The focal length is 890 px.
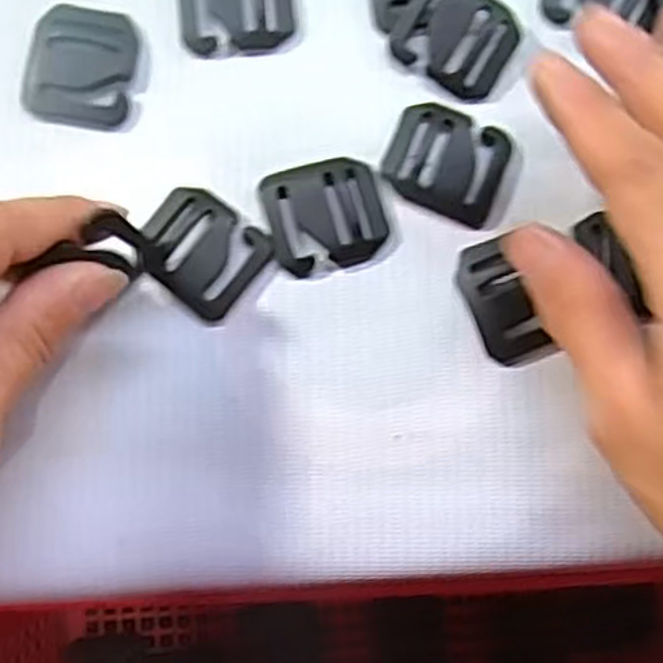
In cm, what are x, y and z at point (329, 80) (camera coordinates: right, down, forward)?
(-0.1, -7.6, 27.4)

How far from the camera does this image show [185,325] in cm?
25.8

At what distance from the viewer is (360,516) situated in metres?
0.252

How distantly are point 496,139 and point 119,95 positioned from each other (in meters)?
0.114

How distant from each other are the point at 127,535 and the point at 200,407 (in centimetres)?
4.1

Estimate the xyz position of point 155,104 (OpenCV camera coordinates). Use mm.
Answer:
(-53, -68, 270)

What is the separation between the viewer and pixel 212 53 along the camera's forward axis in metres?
0.273

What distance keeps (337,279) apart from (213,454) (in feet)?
0.206

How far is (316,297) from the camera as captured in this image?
0.262m

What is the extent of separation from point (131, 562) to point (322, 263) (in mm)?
101

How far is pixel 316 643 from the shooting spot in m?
0.365

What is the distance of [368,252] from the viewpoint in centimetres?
26.4

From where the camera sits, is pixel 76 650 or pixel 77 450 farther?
pixel 76 650

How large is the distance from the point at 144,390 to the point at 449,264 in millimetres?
96

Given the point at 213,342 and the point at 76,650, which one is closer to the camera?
the point at 213,342

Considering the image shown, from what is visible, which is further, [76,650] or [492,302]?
[76,650]

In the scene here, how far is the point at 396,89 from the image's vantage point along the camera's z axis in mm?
273

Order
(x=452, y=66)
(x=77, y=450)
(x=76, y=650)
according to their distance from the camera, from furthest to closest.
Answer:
(x=76, y=650) → (x=452, y=66) → (x=77, y=450)

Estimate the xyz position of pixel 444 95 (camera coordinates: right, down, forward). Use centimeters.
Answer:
(3.4, -7.1, 27.3)

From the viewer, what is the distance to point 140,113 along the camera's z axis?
26.9cm

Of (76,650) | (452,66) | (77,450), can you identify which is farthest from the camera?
(76,650)

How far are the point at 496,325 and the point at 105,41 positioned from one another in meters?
0.143

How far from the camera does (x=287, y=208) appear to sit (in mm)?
262
